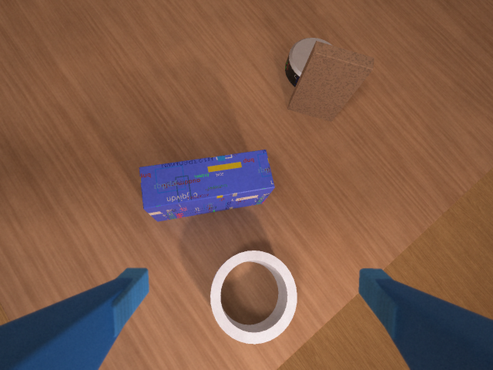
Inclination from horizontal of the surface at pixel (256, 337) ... 0°
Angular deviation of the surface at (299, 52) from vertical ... 90°
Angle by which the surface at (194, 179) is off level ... 0°
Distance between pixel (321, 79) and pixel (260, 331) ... 0.312m
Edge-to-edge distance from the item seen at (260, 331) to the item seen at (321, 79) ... 0.226m
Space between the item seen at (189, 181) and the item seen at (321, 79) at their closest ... 0.117m
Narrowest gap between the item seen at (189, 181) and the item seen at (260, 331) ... 0.061m
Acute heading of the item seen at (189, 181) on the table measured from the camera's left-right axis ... 11°
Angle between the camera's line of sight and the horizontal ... 72°
